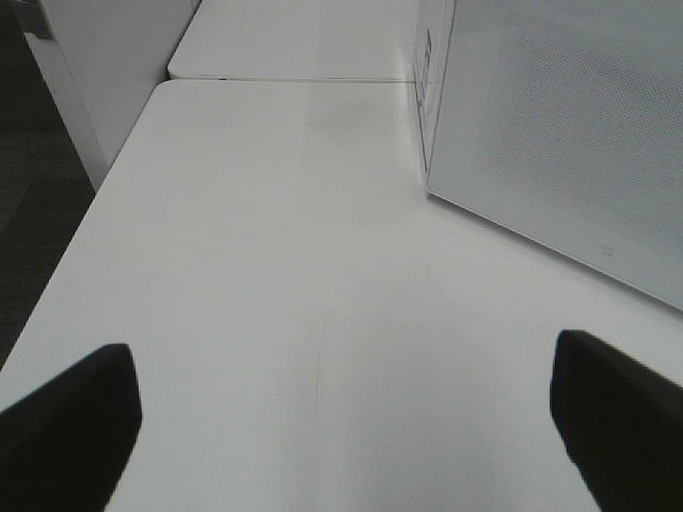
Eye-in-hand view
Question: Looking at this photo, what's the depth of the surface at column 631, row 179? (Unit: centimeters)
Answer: 37.2 cm

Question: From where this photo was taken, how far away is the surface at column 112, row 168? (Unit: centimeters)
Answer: 58.4 cm

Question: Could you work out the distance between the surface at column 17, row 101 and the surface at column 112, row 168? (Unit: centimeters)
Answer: 180.2 cm

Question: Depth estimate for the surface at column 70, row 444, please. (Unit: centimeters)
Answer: 9.3 cm

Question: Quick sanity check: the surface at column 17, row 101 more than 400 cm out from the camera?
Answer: Nope

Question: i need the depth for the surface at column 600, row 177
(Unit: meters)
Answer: 0.384 m

